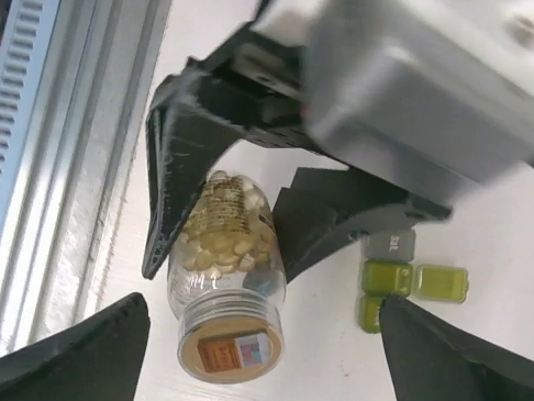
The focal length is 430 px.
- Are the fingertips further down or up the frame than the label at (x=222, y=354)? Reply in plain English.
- In the frame, the fingertips appear further up.
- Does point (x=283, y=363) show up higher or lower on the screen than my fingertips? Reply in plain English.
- Point (x=283, y=363) is lower in the picture.
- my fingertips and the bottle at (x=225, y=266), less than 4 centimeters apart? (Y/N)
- Y.
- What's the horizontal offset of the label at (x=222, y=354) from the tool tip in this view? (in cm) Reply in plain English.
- Measured left/right from the fingertips, the label at (x=222, y=354) sits 1.6 centimeters left.
